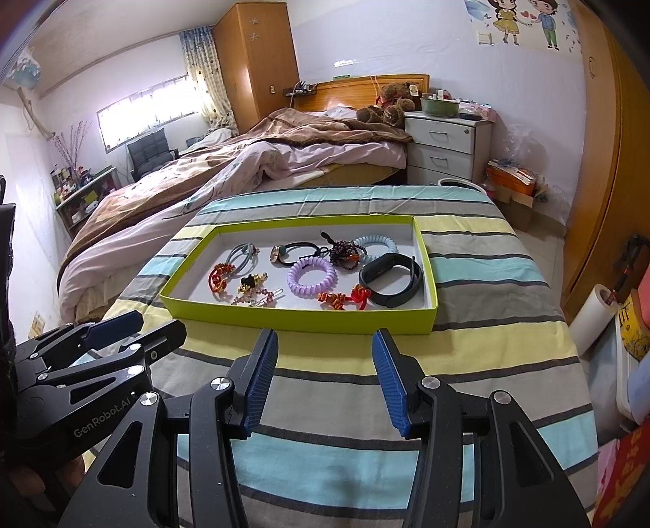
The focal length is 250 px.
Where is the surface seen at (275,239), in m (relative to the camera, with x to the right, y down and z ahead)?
(-0.066, -0.046, 0.340)

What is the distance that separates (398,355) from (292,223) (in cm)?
26.2

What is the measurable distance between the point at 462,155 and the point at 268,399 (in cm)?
128.0

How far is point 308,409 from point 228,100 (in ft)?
10.258

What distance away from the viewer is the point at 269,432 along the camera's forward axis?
0.151 m

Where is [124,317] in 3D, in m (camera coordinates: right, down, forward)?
(-0.156, 0.035, 0.148)

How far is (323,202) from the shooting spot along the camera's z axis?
1.379 feet

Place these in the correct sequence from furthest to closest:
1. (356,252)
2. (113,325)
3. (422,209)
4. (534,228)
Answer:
(534,228), (422,209), (356,252), (113,325)

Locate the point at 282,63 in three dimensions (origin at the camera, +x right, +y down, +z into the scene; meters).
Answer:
(-0.413, -2.120, 1.842)

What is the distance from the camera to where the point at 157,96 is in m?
1.845

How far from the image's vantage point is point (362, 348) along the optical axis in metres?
0.200

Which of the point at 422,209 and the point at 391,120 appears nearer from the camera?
the point at 422,209

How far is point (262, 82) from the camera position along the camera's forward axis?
1858 millimetres

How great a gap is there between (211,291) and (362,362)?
196 millimetres

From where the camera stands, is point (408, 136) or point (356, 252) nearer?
point (356, 252)

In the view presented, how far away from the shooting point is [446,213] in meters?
0.342

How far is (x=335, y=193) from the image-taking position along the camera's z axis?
440 millimetres

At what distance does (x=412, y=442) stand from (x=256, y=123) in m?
2.669

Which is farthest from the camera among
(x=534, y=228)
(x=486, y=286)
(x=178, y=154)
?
(x=178, y=154)

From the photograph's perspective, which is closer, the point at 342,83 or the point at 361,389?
the point at 361,389

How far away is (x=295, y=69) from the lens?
6.428ft

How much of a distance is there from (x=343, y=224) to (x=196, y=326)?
214 millimetres

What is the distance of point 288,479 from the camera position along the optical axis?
12.2cm
